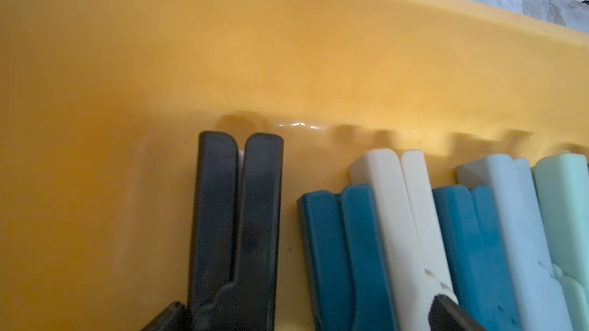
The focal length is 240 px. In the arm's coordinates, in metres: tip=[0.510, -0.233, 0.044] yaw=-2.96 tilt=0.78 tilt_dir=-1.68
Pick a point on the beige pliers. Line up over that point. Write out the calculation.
Beige pliers: pixel (403, 220)
Going straight down, the gripper lands at: (292, 301)
Error right in the picture ≈ 0.043 m
Error up in the picture ≈ 0.033 m
Picture right, in the arm's axes = (cos(yaw), sin(yaw)) = (cos(-2.96), sin(-2.96)) = (-0.984, -0.181)
Picture up, in the arm's axes = (-sin(yaw), cos(yaw)) = (0.181, -0.984)
Move = error right × picture right + error up × picture up = 0.043 × (-0.984, -0.181) + 0.033 × (0.181, -0.984) = (-0.036, -0.040) m
Target = tip + move = (0.510, -0.233) + (-0.036, -0.040) = (0.474, -0.273) m
Length of the move = √((-0.036)² + (-0.040)²) = 0.054 m
Lined up before the move (within 0.02 m)? 0.054 ≥ 0.02, so no
